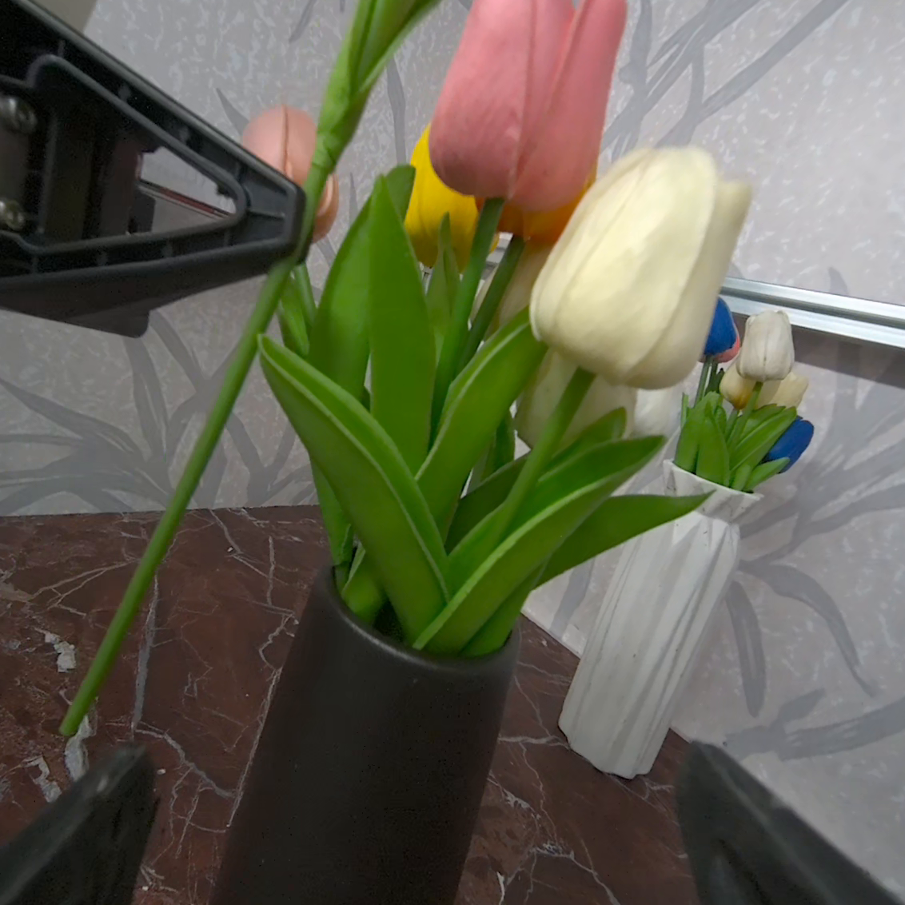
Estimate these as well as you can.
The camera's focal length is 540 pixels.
Prompt: Where do I need to move, side to side and up and down, to be pointing at the tulip seen at x=623, y=301?
Response: right: 4.0 cm, then up: 6.8 cm

Prompt: Please estimate how far the white ribbed vase seen at x=676, y=567 lies ahead of the gripper tips along its pointing axis.
Response: 26.6 cm

Prompt: With respect to the gripper, is the white ribbed vase seen at x=676, y=567 located on the left or on the right?
Response: right

Prompt: What lateral offset separates the black vase seen at x=377, y=740 from the gripper's fingertips?
Response: left: 0.7 cm

